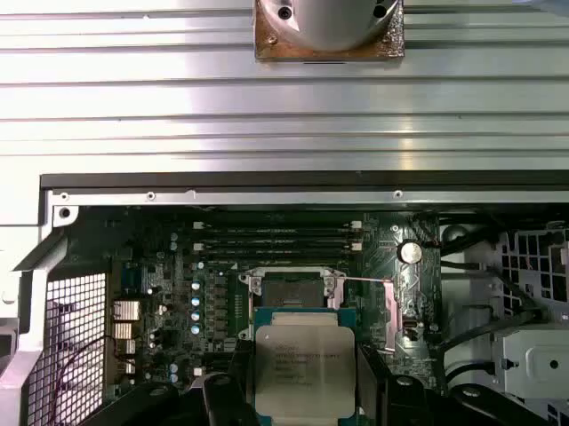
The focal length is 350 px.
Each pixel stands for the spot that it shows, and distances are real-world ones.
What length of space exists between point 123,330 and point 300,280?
166 millimetres

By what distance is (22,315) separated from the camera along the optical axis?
208mm

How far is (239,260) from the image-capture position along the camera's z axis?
0.340 metres

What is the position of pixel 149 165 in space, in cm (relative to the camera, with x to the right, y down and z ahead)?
(-14.5, -5.6, 37.5)

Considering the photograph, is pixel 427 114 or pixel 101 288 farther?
pixel 427 114

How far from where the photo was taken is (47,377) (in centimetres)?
22.8

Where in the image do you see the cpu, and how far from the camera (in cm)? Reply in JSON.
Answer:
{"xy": [305, 368], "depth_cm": 14.9}

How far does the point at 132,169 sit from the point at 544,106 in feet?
1.466

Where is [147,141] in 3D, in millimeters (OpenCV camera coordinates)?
(-149, -82, 378)

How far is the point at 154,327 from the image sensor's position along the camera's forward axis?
336mm

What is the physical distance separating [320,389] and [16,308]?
0.610ft

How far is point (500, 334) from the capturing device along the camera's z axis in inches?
10.17

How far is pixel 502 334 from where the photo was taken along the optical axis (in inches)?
10.10

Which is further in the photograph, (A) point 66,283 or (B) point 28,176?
(A) point 66,283

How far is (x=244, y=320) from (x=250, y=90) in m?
0.240

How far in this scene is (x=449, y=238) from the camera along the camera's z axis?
35.5cm

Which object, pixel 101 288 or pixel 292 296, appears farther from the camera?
pixel 292 296

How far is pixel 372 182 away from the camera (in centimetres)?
19.3
